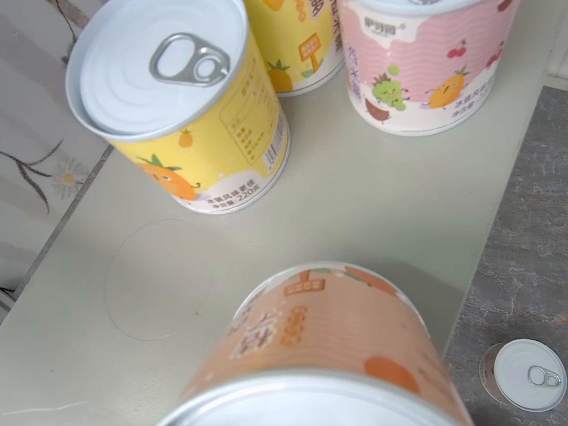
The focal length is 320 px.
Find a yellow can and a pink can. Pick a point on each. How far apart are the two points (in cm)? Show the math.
Yellow can: at (168, 86), depth ≈ 12.3 cm
Pink can: at (424, 42), depth ≈ 11.8 cm
Difference in the image plane ≈ 9.5 cm
Depth difference = 12.3 − 11.8 = 0.5 cm
Straight-line distance = √(difference in the image plane² + depth difference²) = √(9.5² + 0.5²) = 9.5 cm
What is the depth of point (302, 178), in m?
0.17
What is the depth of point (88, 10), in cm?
60.2
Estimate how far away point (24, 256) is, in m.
0.65
